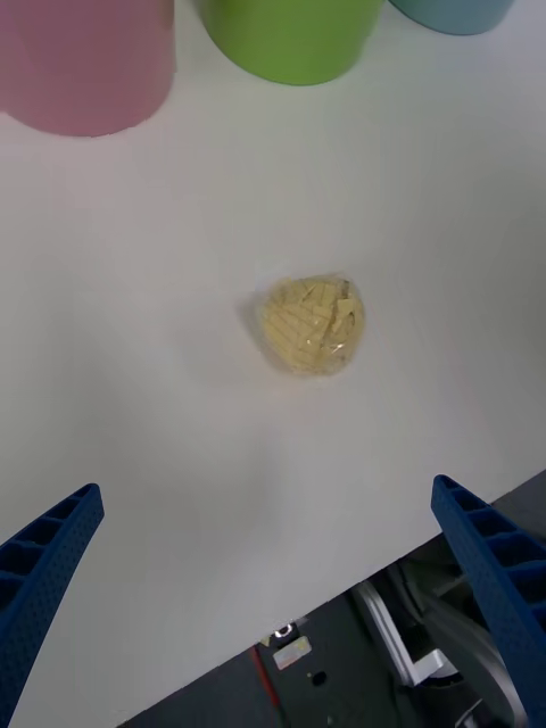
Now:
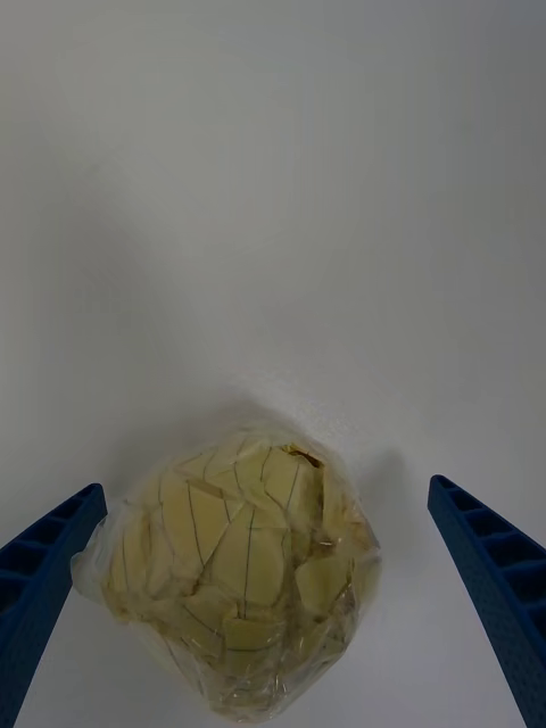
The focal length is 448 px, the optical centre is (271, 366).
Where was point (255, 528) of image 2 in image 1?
[326, 286]
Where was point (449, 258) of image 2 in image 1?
[414, 253]
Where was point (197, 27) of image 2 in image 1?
[317, 137]
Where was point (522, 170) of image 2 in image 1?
[455, 224]
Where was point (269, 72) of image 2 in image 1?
[345, 160]
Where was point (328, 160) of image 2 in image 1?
[365, 201]
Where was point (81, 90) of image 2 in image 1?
[263, 151]
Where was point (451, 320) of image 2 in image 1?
[410, 278]
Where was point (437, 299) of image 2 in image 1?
[405, 268]
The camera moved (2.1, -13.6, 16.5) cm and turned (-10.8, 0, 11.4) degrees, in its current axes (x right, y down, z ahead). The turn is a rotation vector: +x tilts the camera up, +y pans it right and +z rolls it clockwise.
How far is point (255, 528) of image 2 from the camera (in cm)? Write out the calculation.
In image 1: (326, 286)
Lens distortion: small
Without the rotation = (326, 286) rotated by (10.8, 0, -11.4) degrees = (303, 185)
Shift in y = 185 − 528 = -343 px
Pixels from centre = 185 − 366 = -181 px
Depth = (focal length × move down − pixels from centre × move ahead) ÷ shift = (448 × (-13.6) − (-181) × 16.5) ÷ (-343) = (-6092.8 − (-2986.5)) ÷ (-343) = -3106.3 ÷ (-343) = 9.1 cm
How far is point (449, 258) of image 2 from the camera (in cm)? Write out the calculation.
In image 1: (414, 253)
Lens distortion: small
Without the rotation = (414, 253) rotated by (10.8, 0, -11.4) degrees = (389, 129)
Shift in y = 129 − 258 = -129 px
Pixels from centre = 129 − 366 = -237 px
Depth = (focal length × move down − pixels from centre × move ahead) ÷ shift = (448 × (-13.6) − (-237) × 16.5) ÷ (-129) = (-6092.8 − (-3910.5)) ÷ (-129) = -2182.3 ÷ (-129) = 16.9 cm
